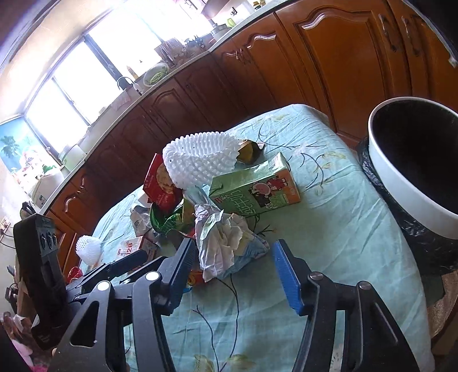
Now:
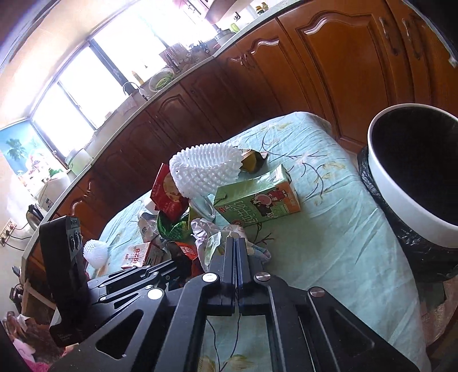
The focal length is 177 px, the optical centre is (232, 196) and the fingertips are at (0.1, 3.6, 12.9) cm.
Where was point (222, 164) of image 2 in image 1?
[218, 152]
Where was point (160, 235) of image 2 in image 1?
[153, 228]
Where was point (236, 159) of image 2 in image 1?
[232, 148]
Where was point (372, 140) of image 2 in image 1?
[373, 129]
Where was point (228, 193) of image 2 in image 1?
[225, 183]
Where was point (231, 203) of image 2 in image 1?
[227, 192]
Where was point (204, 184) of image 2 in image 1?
[199, 173]
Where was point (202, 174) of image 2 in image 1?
[197, 163]
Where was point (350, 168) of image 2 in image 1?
[351, 158]
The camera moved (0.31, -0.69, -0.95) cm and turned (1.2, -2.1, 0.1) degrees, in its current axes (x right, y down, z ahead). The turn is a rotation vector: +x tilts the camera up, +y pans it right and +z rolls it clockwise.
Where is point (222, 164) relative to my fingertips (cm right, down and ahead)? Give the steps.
In image 1: (218, 152)
Lens distortion: small
With the camera's turn undone = (218, 152) rotated by (-1.2, 2.1, -0.1) degrees = (224, 156)
Disparity in y = 156 - 164 = -8 px, too small to triangulate
Depth by eye ≈ 19.1 cm
Right of the camera = (x - centre x) * depth / focal length = (222 - 232) * 19.1 / 177 = -1.1 cm
Down from the camera = (y - centre y) * depth / focal length = (164 - 196) * 19.1 / 177 = -3.5 cm
Offset = (right, down, depth) - fingertips = (-1.1, -3.5, 19.1) - (0.1, 3.6, 12.9) = (-1.2, -7.1, 6.2) cm
Between the fingers? no
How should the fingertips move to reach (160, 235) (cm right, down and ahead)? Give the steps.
In image 1: (153, 228)
Lens distortion: small
With the camera's turn undone = (153, 228) rotated by (-1.2, 2.1, -0.1) degrees = (160, 231)
Disparity in y = 231 - 235 = -4 px, too small to triangulate
Depth by eye ≈ 24.2 cm
Right of the camera ≈ -10.7 cm
Down from the camera ≈ 5.8 cm
Offset = (right, down, depth) - fingertips = (-10.7, 5.8, 24.2) - (0.1, 3.6, 12.9) = (-10.8, 2.2, 11.3) cm
Between the fingers? no
